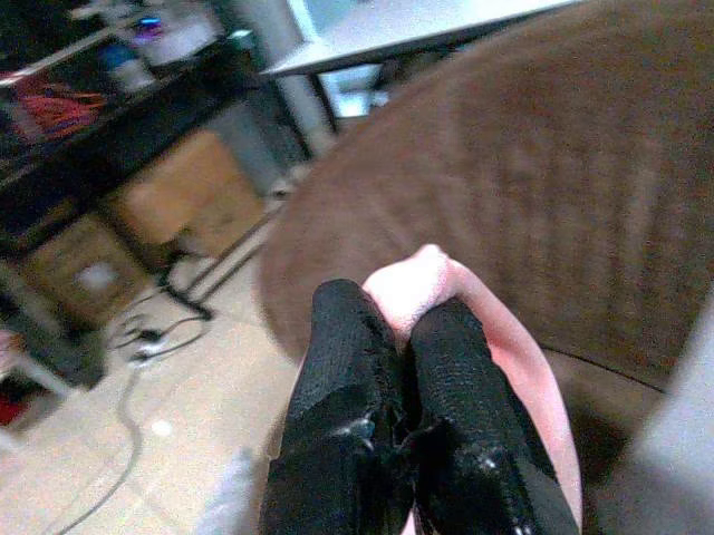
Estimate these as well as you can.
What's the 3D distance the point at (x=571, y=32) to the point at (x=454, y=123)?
Approx. 5.6 inches.
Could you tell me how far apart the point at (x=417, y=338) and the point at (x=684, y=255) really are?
Approx. 17.1 inches.
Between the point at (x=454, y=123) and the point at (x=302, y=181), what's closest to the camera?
The point at (x=454, y=123).
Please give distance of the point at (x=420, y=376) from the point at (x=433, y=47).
Approx. 26.8 inches.
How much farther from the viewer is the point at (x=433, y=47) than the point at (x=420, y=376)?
Approx. 23.0 inches.
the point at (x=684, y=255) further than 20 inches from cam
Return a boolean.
False
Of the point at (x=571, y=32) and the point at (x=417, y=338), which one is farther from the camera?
The point at (x=571, y=32).
